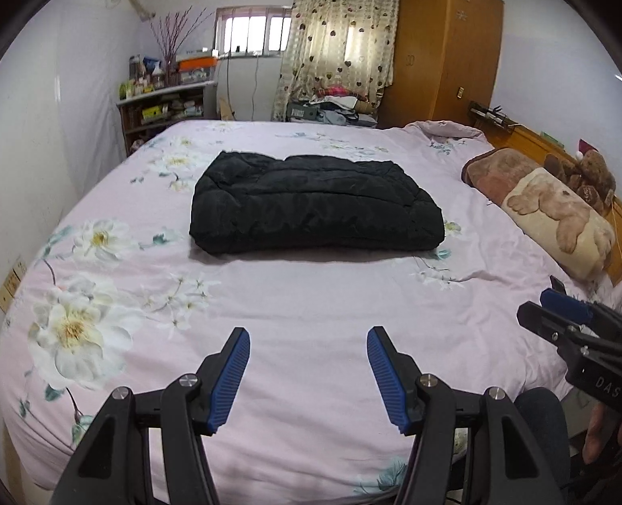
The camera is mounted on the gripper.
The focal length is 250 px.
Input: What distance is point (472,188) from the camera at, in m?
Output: I'd estimate 0.843 metres.
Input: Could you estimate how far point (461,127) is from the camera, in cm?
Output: 111.9 centimetres from the camera.
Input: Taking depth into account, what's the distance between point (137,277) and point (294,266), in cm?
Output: Best guess: 26.5 centimetres.
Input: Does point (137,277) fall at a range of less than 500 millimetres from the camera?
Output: Yes.
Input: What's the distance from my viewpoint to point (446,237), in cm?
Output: About 54.9 centimetres from the camera.
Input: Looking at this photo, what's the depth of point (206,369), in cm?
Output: About 7.9 centimetres.
